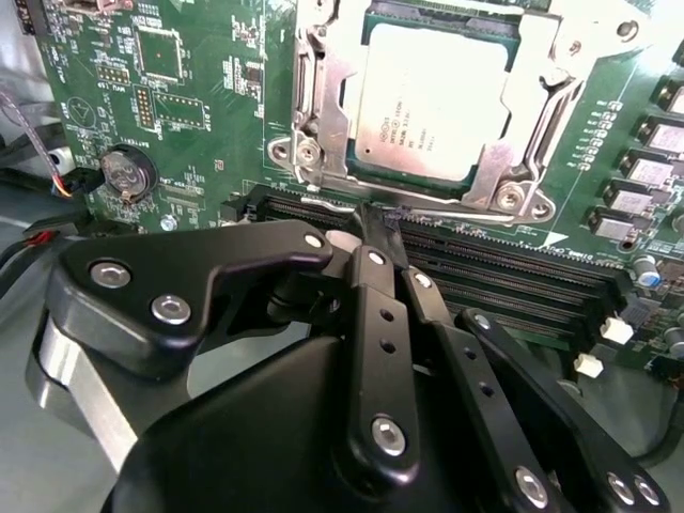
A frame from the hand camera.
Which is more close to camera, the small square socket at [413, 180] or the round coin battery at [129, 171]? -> That would be the small square socket.
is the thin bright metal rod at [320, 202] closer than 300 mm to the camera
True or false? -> true
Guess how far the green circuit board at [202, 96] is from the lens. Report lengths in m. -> Its depth is about 0.151 m.
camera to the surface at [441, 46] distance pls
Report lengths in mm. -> Roughly 116 mm from the viewpoint.
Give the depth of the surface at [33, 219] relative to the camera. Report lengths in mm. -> Its depth is about 211 mm.
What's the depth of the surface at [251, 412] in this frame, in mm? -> About 66 mm from the camera.
